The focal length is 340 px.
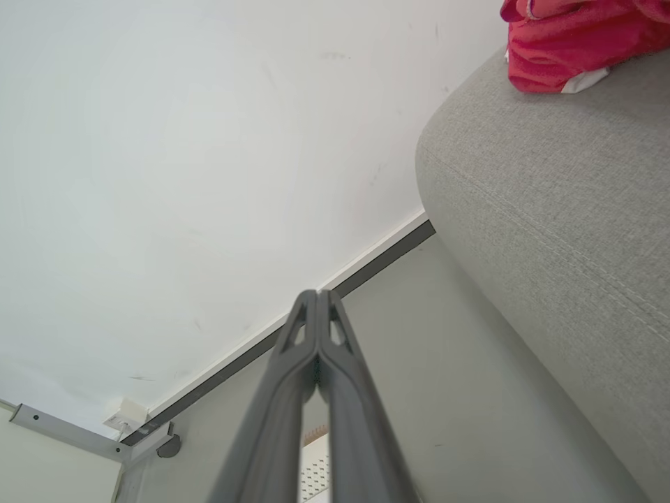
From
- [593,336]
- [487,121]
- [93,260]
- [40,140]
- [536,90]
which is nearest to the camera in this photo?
[593,336]

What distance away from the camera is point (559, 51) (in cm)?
24.0

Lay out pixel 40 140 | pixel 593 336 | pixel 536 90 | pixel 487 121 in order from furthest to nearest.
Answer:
1. pixel 40 140
2. pixel 487 121
3. pixel 536 90
4. pixel 593 336

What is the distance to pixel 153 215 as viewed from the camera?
674 mm

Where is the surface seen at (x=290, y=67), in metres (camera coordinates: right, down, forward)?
(-0.076, -0.307, 0.585)

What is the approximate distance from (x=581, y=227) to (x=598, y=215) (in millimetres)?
11

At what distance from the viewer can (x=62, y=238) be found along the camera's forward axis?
26.26 inches

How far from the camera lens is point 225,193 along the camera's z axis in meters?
0.676

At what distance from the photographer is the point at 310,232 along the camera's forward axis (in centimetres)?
74.8

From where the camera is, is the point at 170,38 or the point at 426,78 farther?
the point at 426,78

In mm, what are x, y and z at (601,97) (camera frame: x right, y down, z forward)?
(179, -103, 234)

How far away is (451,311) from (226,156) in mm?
509

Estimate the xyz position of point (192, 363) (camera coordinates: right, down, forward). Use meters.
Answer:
(-0.394, 0.307, 0.893)

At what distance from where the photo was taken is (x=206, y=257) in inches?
29.14

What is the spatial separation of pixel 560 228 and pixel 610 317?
64 mm

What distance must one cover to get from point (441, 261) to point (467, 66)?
1.190 feet

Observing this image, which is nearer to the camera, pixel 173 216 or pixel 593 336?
pixel 593 336

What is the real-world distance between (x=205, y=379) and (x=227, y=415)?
0.431ft

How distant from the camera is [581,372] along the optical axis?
21.8 centimetres

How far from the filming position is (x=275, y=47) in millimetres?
567

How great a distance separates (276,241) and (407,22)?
461 mm

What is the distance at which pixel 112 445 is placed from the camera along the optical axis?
0.831 m
